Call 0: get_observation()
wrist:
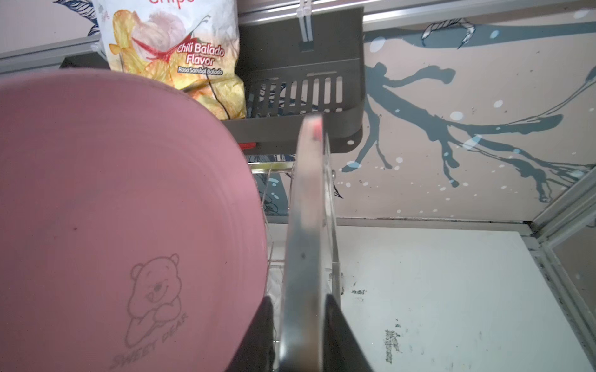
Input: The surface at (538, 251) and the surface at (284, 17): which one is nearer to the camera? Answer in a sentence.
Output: For the surface at (538, 251) versus the surface at (284, 17), closer to the camera is the surface at (284, 17).
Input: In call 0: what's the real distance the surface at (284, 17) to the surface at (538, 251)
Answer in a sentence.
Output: The surface at (538, 251) lies at a distance from the surface at (284, 17) of about 25 inches.
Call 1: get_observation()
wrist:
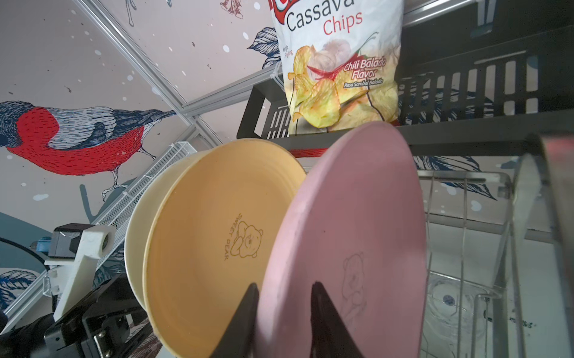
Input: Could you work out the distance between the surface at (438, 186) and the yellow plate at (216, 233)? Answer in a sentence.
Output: distance from the surface at (438, 186) to the yellow plate at (216, 233) is roughly 19 inches
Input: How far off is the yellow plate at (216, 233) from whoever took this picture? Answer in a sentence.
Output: The camera sees the yellow plate at (216, 233) at a depth of 8 inches.
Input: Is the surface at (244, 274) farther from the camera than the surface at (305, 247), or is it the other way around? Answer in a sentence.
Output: Checking the surface at (244, 274) against the surface at (305, 247), the farther from the camera turns out to be the surface at (244, 274).
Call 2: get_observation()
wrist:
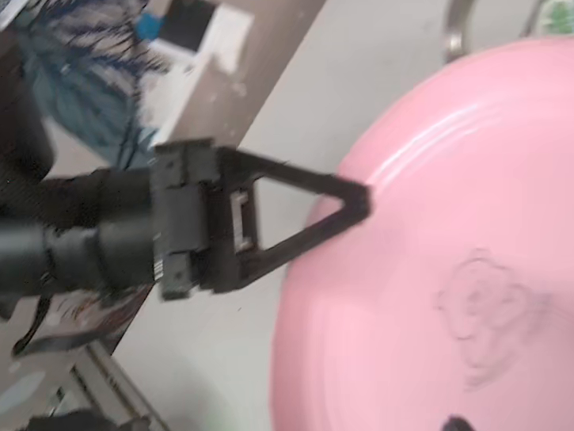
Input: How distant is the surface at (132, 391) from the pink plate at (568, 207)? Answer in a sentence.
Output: The direct distance between the pink plate at (568, 207) and the surface at (132, 391) works out to 22 inches.
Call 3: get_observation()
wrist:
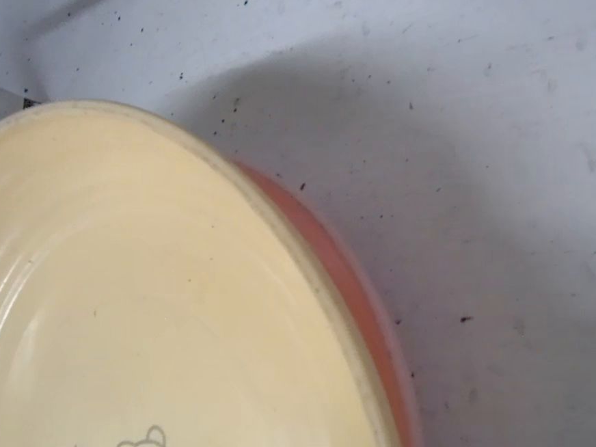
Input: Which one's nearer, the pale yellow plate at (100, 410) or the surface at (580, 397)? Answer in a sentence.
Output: Out of the pale yellow plate at (100, 410) and the surface at (580, 397), closest to the camera is the surface at (580, 397).
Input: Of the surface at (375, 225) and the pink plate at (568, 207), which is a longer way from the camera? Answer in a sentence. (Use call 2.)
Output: Given the surface at (375, 225) and the pink plate at (568, 207), the farther one from the lens is the surface at (375, 225).
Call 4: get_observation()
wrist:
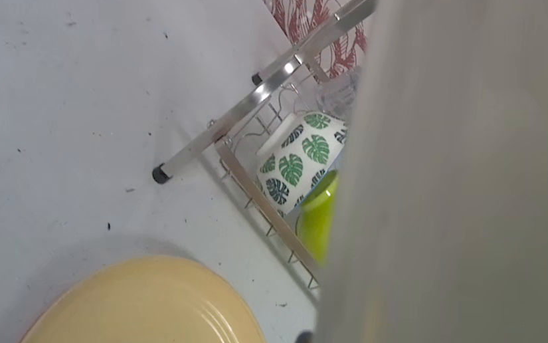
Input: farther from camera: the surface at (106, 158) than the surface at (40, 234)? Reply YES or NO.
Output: YES.
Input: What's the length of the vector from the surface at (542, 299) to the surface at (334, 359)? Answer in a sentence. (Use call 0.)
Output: From the surface at (542, 299) to the surface at (334, 359) it is 21 inches.
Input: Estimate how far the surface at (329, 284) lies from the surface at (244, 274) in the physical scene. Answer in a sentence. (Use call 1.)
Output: The surface at (244, 274) and the surface at (329, 284) are 5 inches apart.
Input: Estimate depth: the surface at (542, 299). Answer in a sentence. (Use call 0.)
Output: The surface at (542, 299) lies at roughly 15 inches from the camera.
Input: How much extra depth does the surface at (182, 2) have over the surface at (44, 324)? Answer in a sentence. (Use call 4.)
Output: The offset in depth of the surface at (182, 2) relative to the surface at (44, 324) is 11 inches.
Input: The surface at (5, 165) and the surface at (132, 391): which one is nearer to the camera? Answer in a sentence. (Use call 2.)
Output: Of the surface at (5, 165) and the surface at (132, 391), nearest the camera position is the surface at (5, 165).
